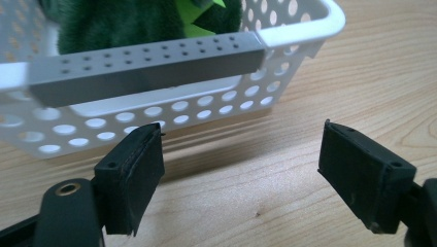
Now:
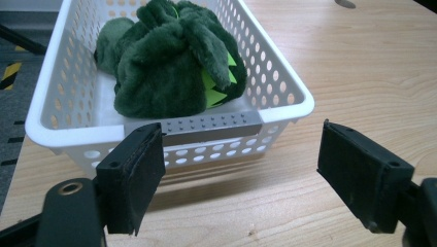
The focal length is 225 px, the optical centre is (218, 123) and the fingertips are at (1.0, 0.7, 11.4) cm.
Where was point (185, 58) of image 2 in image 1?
out of view
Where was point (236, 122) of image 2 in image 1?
[222, 49]
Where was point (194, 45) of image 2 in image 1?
out of view
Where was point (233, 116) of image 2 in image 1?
[217, 40]
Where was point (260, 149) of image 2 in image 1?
[265, 103]
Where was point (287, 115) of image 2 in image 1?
[304, 35]
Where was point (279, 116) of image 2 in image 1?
[293, 37]
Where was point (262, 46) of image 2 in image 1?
out of view
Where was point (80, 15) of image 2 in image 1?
out of view
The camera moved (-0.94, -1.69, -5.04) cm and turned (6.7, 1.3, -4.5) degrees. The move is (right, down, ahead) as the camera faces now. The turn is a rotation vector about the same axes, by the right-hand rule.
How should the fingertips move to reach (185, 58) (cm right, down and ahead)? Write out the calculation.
Match in image 1: out of view, so can't triangulate
Depth ≈ 17.6 cm
Right of the camera = (x - centre x) · depth / focal length = (185 - 218) · 17.6 / 225 = -2.6 cm
Down from the camera = (y - centre y) · depth / focal length = (58 - 123) · 17.6 / 225 = -5.1 cm
From the fingertips = (right, down, depth) - fingertips = (-2.6, -5.1, 17.6) - (1.0, 0.7, 11.4) = (-3.6, -5.8, 6.2) cm
Between the fingers? no
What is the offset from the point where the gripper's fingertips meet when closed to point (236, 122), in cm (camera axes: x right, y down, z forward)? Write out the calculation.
Match in image 1: (222, 49)
Lens distortion: small
Corrected for the turn = (222, 49) rotated by (-6.7, -1.3, 4.5) degrees = (221, 78)
Shift in y = 78 - 122 = -44 px
Pixels from centre = 78 - 123 = -45 px
Depth = (focal length · move down - pixels from centre · move ahead) / shift = (225 · (-1.69) - (-45) · (-5.04)) / (-44) = (-380.25 - 226.8) / (-44) = -607.05 / (-44) = 13.8 cm
Right of the camera = (x - centre x) · depth / focal length = (236 - 218) · 13.8 / 225 = 1.1 cm
Down from the camera = (y - centre y) · depth / focal length = (122 - 123) · 13.8 / 225 = -0.1 cm
From the fingertips = (right, down, depth) - fingertips = (1.1, -0.1, 13.8) - (1.0, 0.7, 11.4) = (0.1, -0.8, 2.4) cm
Between the fingers? no
